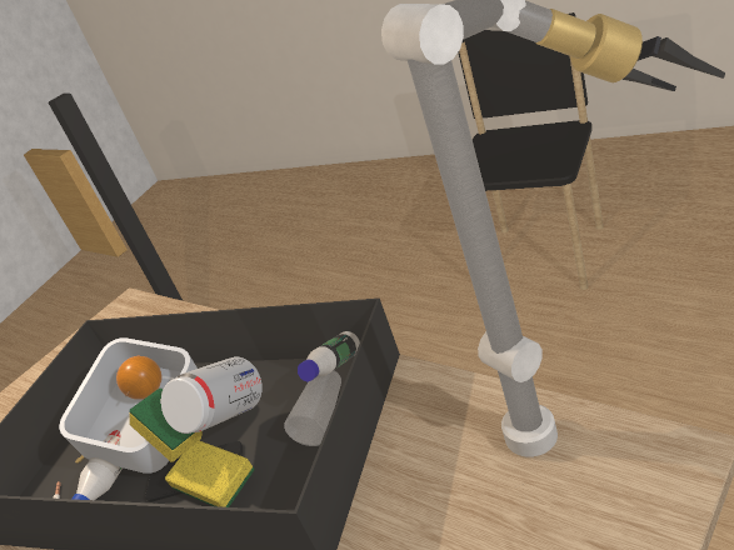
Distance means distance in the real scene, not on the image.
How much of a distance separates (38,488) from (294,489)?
476mm

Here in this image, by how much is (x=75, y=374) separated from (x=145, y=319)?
0.553 feet

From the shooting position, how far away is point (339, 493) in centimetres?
95.6

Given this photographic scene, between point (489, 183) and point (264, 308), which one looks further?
point (489, 183)

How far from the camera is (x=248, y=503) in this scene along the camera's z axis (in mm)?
1039

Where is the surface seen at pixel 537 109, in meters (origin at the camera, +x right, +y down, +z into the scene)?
(0.620, -0.604, 2.667)

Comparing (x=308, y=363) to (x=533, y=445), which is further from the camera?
(x=308, y=363)

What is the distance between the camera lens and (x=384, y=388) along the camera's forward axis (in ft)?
3.724

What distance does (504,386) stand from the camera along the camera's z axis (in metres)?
0.922

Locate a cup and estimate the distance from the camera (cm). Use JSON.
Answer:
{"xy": [315, 409], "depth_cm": 107.1}

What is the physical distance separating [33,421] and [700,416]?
1.684m

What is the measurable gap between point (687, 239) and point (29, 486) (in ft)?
7.546

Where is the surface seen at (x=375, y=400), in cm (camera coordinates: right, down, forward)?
(1.3, 18.9, 109.8)

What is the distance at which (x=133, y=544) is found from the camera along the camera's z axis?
1.002m

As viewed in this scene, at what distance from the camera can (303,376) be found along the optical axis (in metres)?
1.077

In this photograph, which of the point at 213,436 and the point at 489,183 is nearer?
the point at 213,436

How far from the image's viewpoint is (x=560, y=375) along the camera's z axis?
229.6cm

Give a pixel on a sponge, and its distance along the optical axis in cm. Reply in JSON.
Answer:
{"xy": [159, 428], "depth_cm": 105.1}

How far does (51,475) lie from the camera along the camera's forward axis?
3.993 feet

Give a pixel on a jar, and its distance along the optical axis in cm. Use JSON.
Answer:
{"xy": [210, 395], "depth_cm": 101.2}
